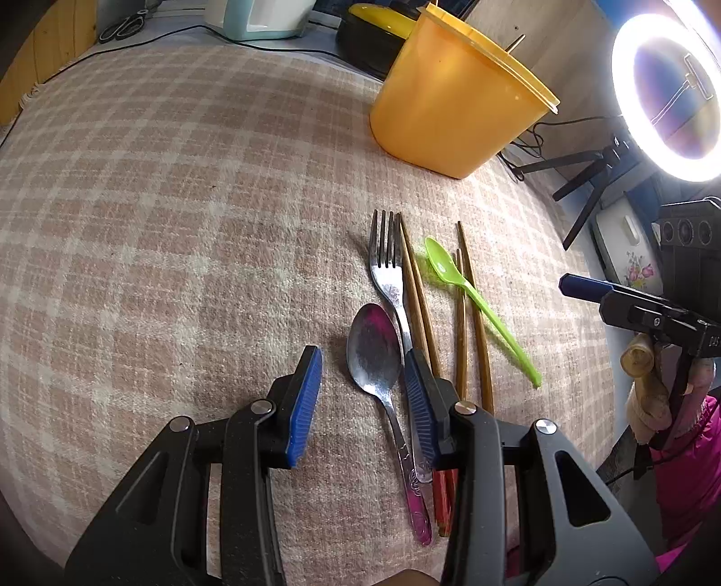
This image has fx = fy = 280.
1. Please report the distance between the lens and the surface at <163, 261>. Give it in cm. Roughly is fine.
12 centimetres
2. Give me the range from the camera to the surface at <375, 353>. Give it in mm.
148 millimetres
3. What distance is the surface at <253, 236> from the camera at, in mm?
153 millimetres
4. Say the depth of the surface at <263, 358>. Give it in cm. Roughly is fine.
13 centimetres
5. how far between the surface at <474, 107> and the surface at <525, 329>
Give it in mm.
202 millimetres
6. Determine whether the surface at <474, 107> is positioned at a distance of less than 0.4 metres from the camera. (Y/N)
Y
